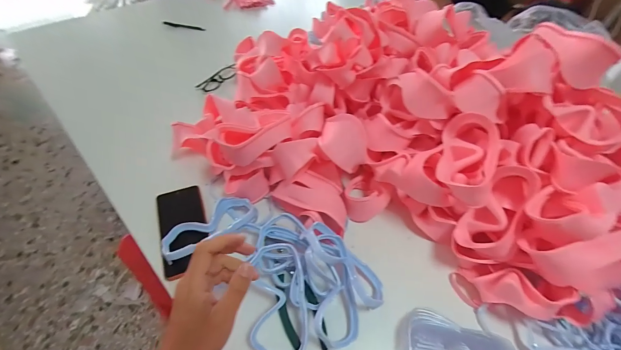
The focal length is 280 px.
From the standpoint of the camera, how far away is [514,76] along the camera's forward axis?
41.4cm

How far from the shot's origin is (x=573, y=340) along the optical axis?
1.380 ft

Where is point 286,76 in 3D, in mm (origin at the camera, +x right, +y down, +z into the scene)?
(-54, -227, 655)

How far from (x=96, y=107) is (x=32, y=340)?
92.7 centimetres

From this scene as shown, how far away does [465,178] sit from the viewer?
45.2 cm

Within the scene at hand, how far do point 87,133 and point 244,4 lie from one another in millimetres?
707

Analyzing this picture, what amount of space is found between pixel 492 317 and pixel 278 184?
0.393 meters

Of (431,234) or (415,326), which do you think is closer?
(415,326)

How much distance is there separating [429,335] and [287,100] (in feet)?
1.599

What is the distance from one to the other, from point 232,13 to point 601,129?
110.4 centimetres

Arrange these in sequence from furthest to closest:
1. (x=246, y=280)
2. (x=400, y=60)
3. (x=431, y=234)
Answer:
1. (x=400, y=60)
2. (x=431, y=234)
3. (x=246, y=280)

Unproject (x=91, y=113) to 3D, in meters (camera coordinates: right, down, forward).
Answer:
(-0.594, -0.168, 0.773)

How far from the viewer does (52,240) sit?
1.307 meters

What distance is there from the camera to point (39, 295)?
1176 millimetres

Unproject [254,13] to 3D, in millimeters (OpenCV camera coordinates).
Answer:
(-212, -611, 1080)

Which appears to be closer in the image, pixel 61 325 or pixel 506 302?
pixel 506 302

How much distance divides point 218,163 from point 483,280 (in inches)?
18.47

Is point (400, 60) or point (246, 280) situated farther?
point (400, 60)

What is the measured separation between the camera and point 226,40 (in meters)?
1.046

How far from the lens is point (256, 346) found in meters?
0.375

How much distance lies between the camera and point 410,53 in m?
0.553

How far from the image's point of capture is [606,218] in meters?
0.353

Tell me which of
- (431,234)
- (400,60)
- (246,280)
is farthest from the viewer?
(400,60)
